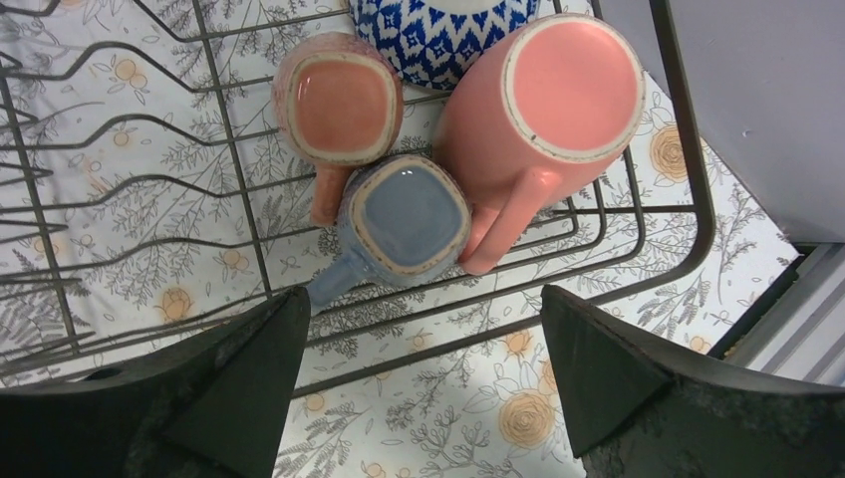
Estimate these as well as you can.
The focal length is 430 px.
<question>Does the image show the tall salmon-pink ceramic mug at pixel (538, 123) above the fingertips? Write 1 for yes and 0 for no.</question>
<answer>1.</answer>
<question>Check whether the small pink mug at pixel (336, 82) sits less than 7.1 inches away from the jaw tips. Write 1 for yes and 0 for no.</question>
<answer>1</answer>
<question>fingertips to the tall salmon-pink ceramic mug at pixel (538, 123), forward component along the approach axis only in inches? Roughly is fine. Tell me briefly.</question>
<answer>Around 2 inches forward.</answer>
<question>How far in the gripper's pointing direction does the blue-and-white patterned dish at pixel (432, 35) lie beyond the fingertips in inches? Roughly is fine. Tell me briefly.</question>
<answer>Around 6 inches forward.</answer>
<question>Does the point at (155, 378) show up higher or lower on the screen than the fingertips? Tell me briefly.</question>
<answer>In the image, the point at (155, 378) appears lower than the fingertips.</answer>
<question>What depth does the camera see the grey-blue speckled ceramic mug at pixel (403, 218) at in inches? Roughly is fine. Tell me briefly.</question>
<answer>It's 7 inches away.</answer>
